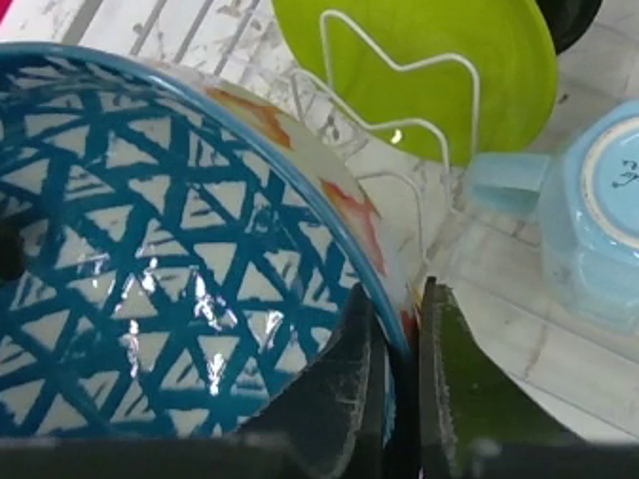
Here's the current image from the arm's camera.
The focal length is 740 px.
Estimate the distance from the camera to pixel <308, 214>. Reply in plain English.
Pixel <308, 214> is at a depth of 16.1 cm.
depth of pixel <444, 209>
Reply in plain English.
In camera coordinates, pixel <444, 209> has a depth of 39.3 cm.
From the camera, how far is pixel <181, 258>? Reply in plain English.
The camera depth at pixel <181, 258> is 18.1 cm.
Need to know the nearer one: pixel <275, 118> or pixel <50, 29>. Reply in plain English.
Checking pixel <275, 118> against pixel <50, 29>, the one with less depth is pixel <275, 118>.
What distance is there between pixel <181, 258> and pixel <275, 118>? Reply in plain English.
The segment joining pixel <181, 258> and pixel <275, 118> has a length of 5.9 cm.
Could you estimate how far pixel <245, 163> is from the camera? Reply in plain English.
Looking through the camera, pixel <245, 163> is about 16.1 cm away.
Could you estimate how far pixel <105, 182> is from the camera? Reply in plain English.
In camera coordinates, pixel <105, 182> has a depth of 17.0 cm.
